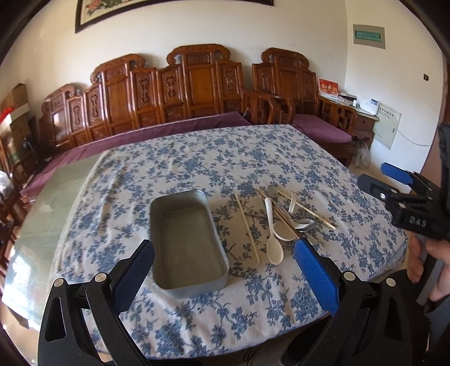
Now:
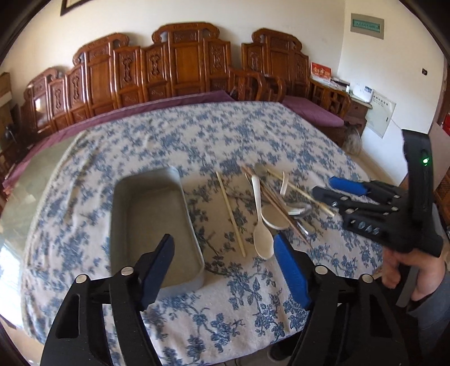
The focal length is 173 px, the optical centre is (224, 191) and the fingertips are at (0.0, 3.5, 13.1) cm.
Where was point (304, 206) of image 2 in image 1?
[308, 222]
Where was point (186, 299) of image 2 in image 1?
[212, 296]
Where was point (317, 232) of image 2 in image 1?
[320, 243]
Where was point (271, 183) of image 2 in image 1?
[281, 203]
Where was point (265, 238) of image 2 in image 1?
[276, 248]
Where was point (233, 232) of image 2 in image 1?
[250, 243]
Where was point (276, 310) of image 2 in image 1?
[284, 305]
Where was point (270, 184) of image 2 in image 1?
[281, 204]
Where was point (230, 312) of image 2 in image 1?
[247, 306]
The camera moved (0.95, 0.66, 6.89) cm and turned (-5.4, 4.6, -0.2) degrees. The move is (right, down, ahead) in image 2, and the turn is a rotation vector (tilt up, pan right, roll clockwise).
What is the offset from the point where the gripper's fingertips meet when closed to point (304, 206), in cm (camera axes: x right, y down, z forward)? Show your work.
Match in image 1: (308, 222)
Lens distortion: too large to triangulate
Estimated depth ≈ 28.5 cm
Right of the camera ≈ 14.3 cm
Down from the camera ≈ 2.7 cm
From the fingertips = (right, down, depth) − fingertips = (14.3, 2.7, 28.5) − (0.0, 3.5, 13.1) = (14.3, -0.8, 15.4) cm
Between the fingers? no
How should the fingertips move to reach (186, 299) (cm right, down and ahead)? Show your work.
Match in image 1: (212, 296)
Lens distortion: large, but it mostly cancels out here
Corrected for the turn = (212, 296) rotated by (5.4, -4.6, 0.2) degrees = (199, 276)
Shift in y = 276 − 299 = -23 px
Pixels from centre = 276 − 191 = 85 px
Depth = (focal length × move down − pixels from centre × move ahead) ÷ shift = (173 × 0.66 − 85 × 6.89) ÷ (-23) = (114.18 − 585.65) ÷ (-23) = -471.47 ÷ (-23) = 20.5 cm
Right of the camera ≈ -5.3 cm
Down from the camera ≈ 15.1 cm
From the fingertips = (right, down, depth) − fingertips = (-5.3, 15.1, 20.5) − (0.0, 3.5, 13.1) = (-5.3, 11.6, 7.4) cm
Between the fingers? no
